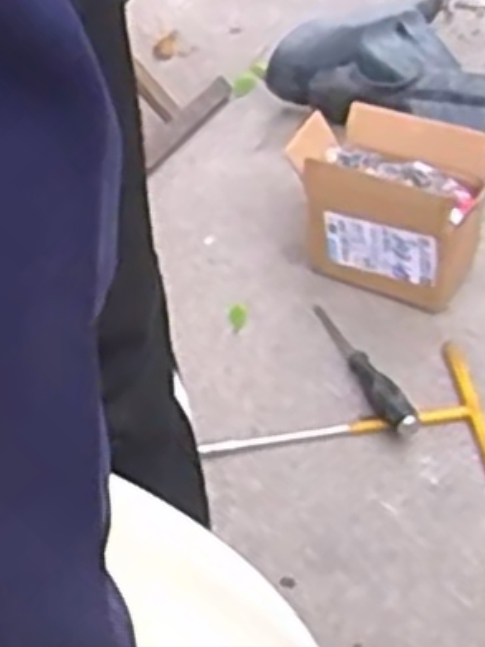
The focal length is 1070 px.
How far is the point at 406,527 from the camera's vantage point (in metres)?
1.007

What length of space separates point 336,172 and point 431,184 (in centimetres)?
10.0

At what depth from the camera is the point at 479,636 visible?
926 mm

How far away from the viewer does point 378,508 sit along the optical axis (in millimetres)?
1019

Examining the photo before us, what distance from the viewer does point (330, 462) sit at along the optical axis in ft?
3.440

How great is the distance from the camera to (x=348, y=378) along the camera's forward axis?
3.658 feet

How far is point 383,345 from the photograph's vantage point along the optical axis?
114.4 centimetres

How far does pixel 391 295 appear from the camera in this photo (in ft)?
3.885

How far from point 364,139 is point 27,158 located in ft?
3.548

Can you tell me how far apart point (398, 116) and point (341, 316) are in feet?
0.771

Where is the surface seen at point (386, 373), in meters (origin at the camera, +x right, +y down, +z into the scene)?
(0.148, 0.050, 1.118)

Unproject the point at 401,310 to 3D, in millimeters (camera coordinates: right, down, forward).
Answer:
(174, -16, 1184)

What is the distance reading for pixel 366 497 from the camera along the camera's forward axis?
1026 mm

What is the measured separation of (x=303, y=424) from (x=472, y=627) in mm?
255

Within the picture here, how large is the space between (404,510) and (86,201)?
0.905 m

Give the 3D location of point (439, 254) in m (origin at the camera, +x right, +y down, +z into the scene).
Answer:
(0.205, -0.074, 1.126)

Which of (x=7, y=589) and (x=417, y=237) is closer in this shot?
(x=7, y=589)

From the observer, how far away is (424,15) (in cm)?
151.7

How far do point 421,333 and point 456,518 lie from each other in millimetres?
222
